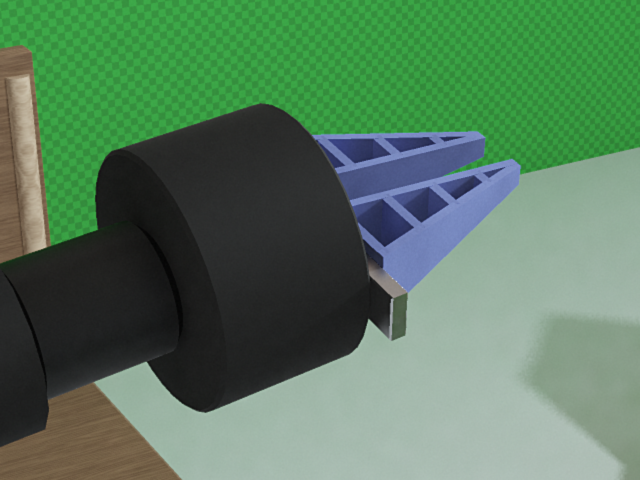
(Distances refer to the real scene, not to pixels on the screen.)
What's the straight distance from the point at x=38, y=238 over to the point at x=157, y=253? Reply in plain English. Taking depth into account, the point at x=38, y=238 and the point at x=157, y=253 are 4.9 ft apart.
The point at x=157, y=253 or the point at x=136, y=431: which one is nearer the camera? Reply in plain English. Between the point at x=157, y=253 and the point at x=136, y=431, the lens is nearest to the point at x=157, y=253.
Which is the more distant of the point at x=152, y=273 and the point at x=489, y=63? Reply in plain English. Out of the point at x=152, y=273 and the point at x=489, y=63, the one further from the camera is the point at x=489, y=63.
